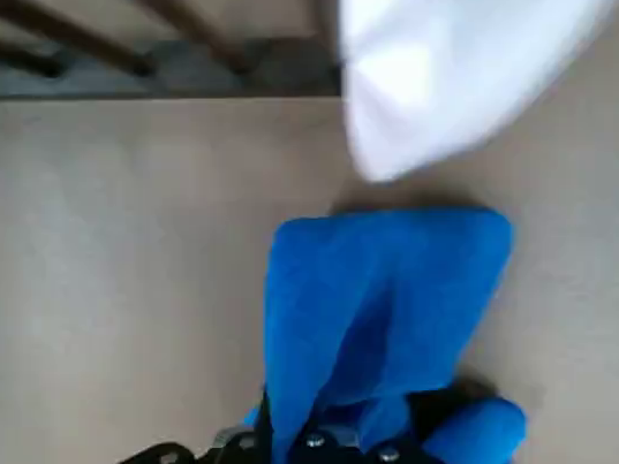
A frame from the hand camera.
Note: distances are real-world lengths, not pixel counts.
Straight-line distance, the point at column 472, row 81 to the point at column 461, row 456: 15.4 centimeters.
From the lens, the point at column 307, row 284 is about 14.3 centimeters away.
Along the camera's viewing axis, the point at column 150, row 248 is 21.9 centimeters out.
The range from the camera to the point at column 301, row 152 is 20.3 centimeters.
